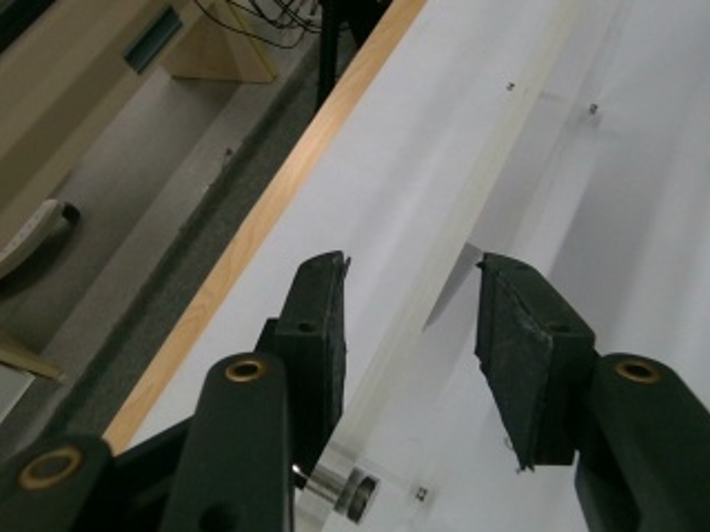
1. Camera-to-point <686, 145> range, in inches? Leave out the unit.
13.0
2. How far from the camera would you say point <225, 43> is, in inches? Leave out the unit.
64.0
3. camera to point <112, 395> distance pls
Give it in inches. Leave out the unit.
48.2
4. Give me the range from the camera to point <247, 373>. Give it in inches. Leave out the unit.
2.9
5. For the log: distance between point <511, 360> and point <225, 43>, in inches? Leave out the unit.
70.2
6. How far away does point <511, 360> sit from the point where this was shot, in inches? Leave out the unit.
3.4
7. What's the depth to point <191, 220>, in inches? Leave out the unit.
57.3
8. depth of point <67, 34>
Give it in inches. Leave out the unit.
45.9
